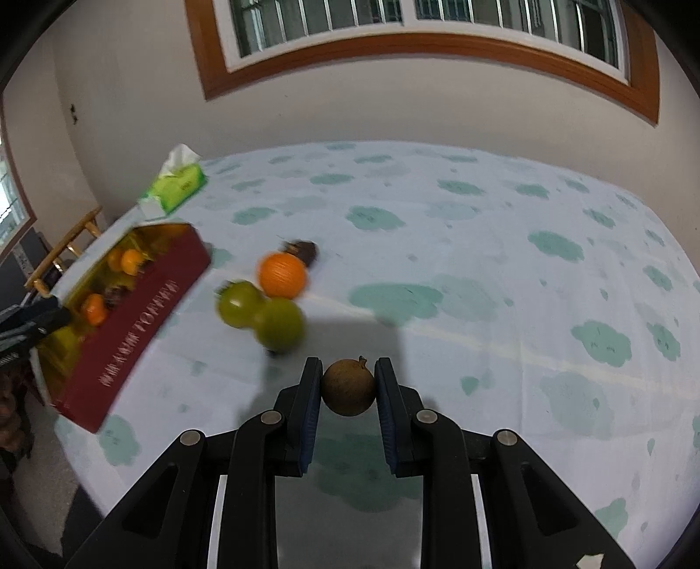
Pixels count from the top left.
(1) The point at (530, 126) from the point at (332, 178), distance (millimetres)?
Solution: 570 mm
(2) Estimate depth: the point at (374, 193). In millimetres, please.
Solution: 328 mm
(3) how far away is the point at (309, 451) from the point at (471, 302)
In millimetres, please.
Solution: 163 mm
